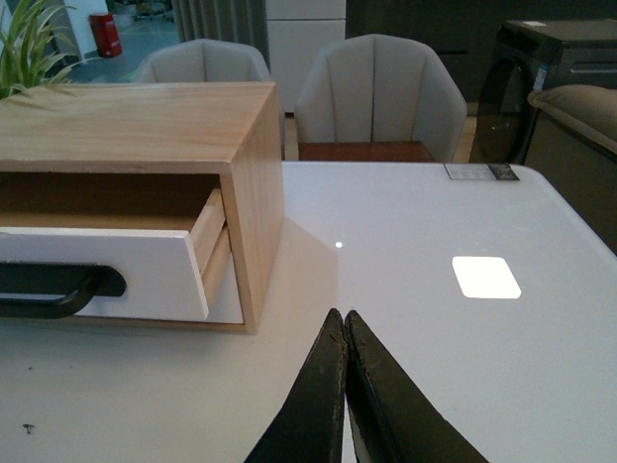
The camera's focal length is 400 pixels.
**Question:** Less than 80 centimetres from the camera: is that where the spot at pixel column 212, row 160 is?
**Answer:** Yes.

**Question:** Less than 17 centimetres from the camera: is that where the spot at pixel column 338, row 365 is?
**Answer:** Yes.

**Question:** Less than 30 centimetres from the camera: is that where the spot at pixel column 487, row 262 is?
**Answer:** No.

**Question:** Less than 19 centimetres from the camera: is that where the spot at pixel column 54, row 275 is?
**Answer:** No.

